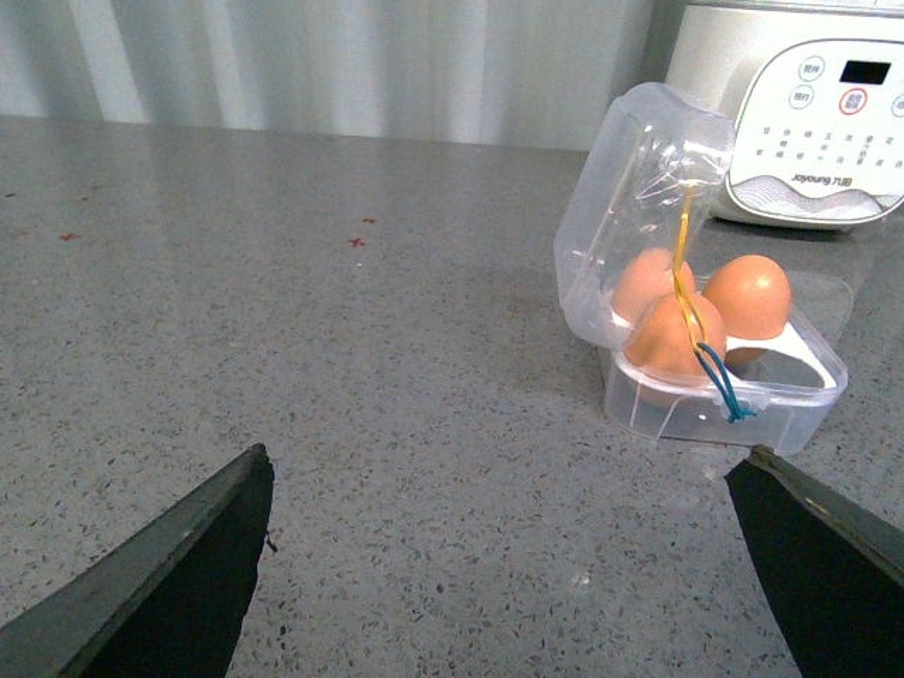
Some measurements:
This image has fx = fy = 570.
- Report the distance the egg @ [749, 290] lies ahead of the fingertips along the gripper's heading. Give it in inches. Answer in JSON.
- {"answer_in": 6.9}
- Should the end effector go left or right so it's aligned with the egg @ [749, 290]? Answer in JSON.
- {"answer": "right"}
